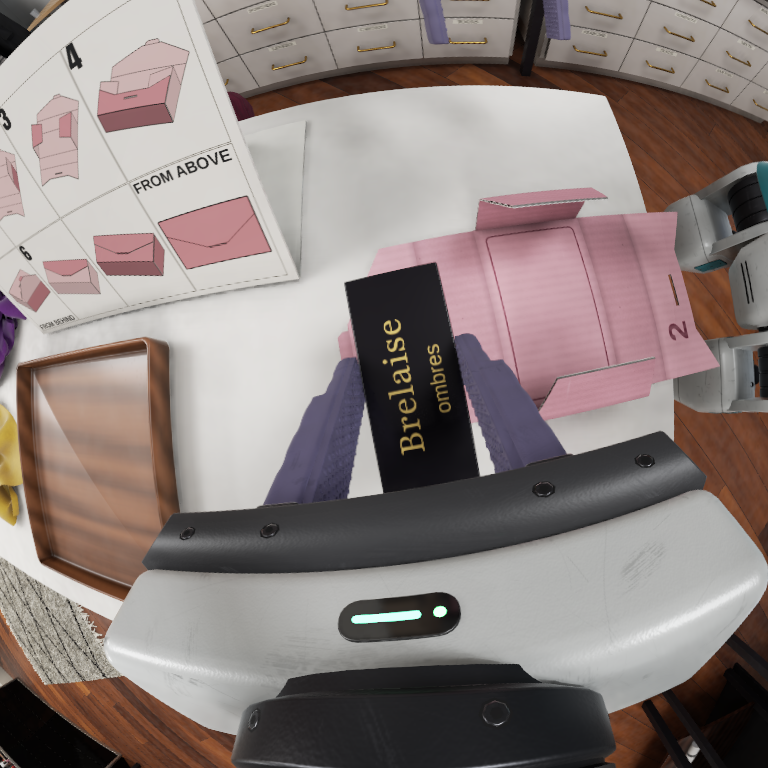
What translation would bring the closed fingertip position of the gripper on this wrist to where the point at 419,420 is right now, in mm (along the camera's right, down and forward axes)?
(5, 30, -8)

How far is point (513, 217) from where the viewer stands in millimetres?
282

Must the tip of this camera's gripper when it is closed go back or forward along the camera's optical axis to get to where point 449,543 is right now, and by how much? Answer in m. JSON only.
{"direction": "back", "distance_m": 0.145}

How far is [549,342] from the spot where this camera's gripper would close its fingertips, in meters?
0.151

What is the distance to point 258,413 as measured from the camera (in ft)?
1.070

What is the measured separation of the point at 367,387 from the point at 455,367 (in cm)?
4.9

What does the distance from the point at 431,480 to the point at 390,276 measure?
0.379 feet

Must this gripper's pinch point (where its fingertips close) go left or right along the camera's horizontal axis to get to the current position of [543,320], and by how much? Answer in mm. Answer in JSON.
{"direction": "right", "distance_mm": 120}

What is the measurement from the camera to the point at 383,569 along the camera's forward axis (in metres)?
0.060

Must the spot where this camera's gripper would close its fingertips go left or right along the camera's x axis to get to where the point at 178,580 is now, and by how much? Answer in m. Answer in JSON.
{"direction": "left", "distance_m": 0.058}

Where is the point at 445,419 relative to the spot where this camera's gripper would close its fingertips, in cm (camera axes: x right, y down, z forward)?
(1.9, 2.9, -1.0)

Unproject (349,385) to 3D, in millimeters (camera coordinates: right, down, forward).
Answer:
(-16, 1, 176)

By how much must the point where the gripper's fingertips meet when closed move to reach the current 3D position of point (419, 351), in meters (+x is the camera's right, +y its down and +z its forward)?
(0.005, -0.007, -0.006)

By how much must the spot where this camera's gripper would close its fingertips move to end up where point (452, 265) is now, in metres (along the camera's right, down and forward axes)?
(0.044, -0.091, 0.096)

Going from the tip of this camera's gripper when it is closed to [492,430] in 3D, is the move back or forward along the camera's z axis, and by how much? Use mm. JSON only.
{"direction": "back", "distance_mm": 91}

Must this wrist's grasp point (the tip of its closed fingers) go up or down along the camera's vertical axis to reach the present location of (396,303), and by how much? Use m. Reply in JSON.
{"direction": "up", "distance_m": 0.034}

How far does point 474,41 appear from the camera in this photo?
3.211 feet

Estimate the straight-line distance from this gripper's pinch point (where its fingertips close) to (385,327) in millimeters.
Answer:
25

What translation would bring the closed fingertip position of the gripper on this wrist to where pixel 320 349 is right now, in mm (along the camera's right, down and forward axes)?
(-69, -20, 112)
